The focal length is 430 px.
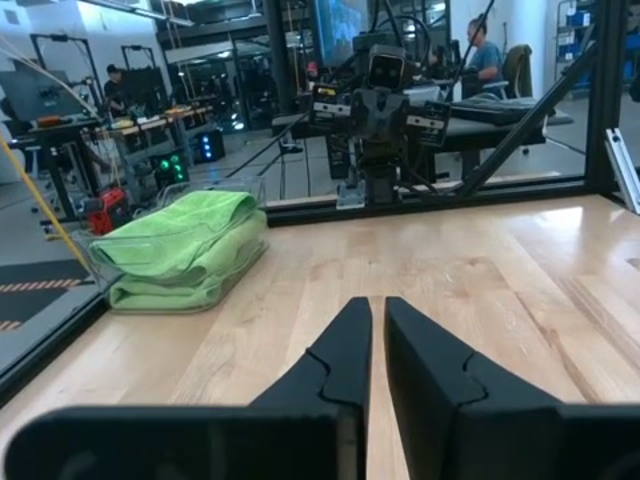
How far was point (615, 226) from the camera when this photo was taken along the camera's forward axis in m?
0.557

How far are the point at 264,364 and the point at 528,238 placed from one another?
39.1 cm

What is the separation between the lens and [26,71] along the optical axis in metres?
3.570

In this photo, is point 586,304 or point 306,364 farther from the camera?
point 586,304

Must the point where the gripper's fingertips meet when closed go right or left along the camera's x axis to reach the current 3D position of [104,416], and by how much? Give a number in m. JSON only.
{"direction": "left", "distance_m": 0.032}

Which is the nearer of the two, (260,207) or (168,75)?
(260,207)

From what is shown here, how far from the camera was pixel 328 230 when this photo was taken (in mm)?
720

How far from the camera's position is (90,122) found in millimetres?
3667

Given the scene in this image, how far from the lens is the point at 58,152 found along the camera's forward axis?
3725 mm

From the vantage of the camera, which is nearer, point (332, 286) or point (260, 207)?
point (332, 286)

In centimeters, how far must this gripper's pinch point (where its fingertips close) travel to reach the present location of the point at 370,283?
40.9

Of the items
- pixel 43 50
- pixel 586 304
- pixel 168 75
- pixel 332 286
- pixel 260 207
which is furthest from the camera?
pixel 168 75

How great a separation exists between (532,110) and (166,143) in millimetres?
4040

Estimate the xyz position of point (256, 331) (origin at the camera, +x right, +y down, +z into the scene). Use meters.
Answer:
(-0.065, 0.095, 0.452)

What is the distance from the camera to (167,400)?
1.214ft

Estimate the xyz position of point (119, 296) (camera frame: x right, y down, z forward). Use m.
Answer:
(-0.250, 0.071, 0.546)

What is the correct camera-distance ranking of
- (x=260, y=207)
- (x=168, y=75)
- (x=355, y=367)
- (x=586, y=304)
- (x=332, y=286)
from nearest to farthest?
(x=355, y=367), (x=586, y=304), (x=332, y=286), (x=260, y=207), (x=168, y=75)

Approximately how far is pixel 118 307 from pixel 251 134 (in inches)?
173.02

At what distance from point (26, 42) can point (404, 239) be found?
5.156 m

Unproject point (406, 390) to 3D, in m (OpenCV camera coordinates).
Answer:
(0.017, 0.029, 0.083)

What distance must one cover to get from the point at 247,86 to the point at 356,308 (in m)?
4.912

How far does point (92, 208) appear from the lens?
3.523m

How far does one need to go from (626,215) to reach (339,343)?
66.5 cm

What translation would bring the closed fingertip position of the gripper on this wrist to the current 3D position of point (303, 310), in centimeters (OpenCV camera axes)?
(-3.3, 5.8, 37.1)

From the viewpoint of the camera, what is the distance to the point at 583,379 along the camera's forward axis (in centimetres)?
31.4

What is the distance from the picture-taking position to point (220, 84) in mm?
4651

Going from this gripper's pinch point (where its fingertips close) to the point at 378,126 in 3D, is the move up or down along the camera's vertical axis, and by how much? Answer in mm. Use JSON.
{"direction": "up", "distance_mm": 159}
